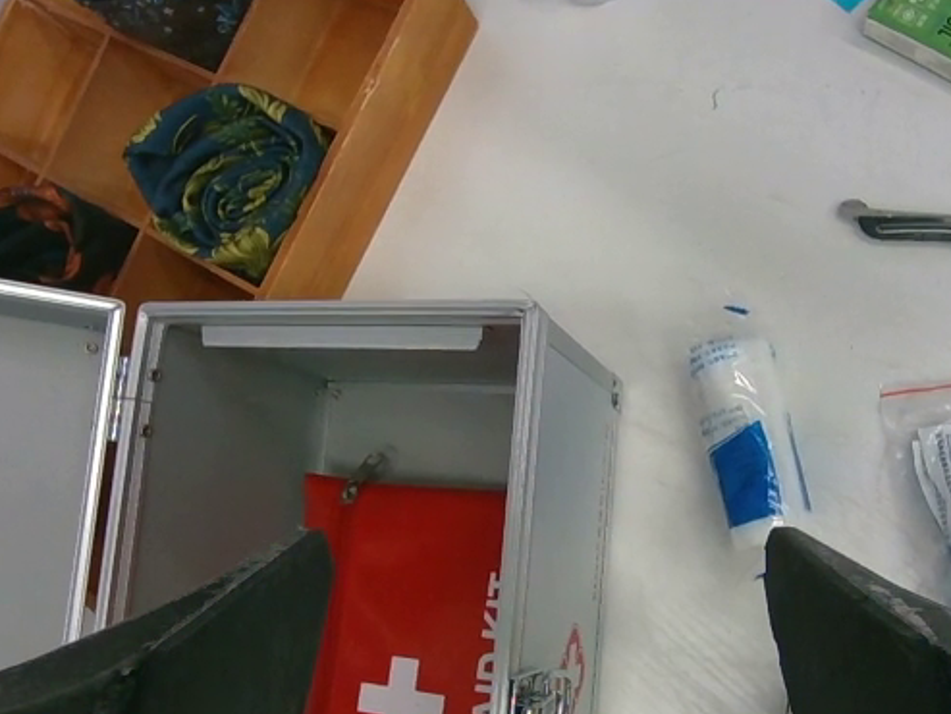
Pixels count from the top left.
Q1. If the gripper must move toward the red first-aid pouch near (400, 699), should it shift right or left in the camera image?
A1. left

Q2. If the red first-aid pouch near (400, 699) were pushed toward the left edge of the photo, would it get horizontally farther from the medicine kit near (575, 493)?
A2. yes

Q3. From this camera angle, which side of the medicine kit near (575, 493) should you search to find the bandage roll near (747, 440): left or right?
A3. right

